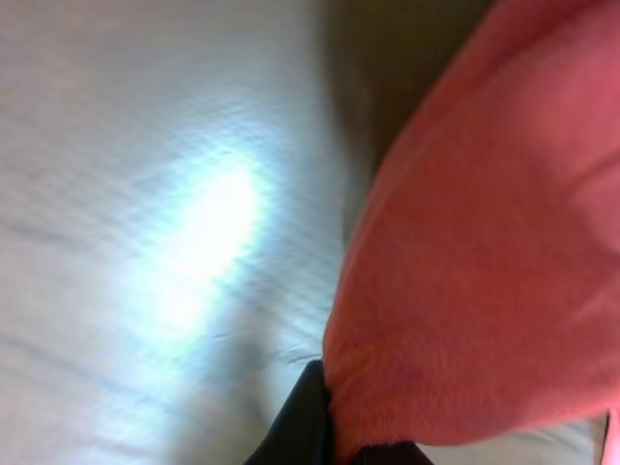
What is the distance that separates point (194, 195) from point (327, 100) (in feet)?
0.21

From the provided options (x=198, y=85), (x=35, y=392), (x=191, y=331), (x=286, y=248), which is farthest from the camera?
(x=35, y=392)

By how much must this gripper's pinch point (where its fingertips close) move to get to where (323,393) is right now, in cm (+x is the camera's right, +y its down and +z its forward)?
(-0.3, -0.5, -2.0)

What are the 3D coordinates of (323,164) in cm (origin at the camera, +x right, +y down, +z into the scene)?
(0.5, -2.6, 16.1)

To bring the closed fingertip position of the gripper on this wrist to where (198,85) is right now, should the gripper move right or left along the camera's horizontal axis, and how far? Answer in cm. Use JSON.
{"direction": "left", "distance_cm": 4.4}

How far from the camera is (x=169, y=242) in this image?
17.8 cm

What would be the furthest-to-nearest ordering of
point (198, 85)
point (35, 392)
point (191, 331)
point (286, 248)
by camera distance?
1. point (35, 392)
2. point (191, 331)
3. point (286, 248)
4. point (198, 85)

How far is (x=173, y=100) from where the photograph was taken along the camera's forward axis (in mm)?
153

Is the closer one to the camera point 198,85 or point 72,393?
point 198,85

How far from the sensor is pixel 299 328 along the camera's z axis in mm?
194

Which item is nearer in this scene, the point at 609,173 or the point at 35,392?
the point at 609,173

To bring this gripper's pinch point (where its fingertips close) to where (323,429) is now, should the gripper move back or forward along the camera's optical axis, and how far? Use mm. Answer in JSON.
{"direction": "back", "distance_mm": 28}

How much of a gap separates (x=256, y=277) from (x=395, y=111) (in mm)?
89

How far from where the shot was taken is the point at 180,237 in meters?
0.18

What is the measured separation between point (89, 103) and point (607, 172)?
197 mm

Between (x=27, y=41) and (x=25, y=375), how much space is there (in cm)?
15.6

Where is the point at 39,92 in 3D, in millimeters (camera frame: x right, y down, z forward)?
(-96, -50, 154)

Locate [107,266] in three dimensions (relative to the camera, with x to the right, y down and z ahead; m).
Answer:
(-0.086, 0.015, 0.184)

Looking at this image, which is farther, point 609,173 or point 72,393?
point 72,393

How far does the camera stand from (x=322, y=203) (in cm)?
16.8

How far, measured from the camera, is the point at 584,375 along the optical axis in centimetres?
19.9

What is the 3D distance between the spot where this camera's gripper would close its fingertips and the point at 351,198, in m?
0.09

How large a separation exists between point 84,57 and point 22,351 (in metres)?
0.14

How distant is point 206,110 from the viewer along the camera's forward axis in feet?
0.51

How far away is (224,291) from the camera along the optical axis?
0.19 metres

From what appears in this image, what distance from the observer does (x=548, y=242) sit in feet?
0.55

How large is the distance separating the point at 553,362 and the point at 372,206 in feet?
0.41
